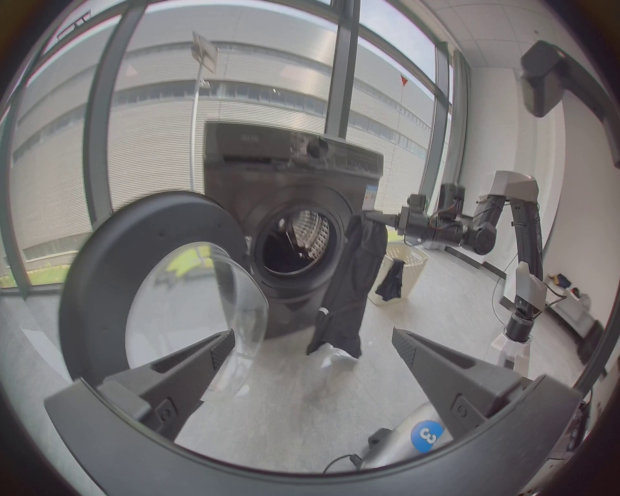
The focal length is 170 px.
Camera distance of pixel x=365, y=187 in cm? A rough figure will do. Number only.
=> 57
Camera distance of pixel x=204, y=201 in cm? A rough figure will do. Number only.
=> 24
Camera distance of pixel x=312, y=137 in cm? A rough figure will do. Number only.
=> 40
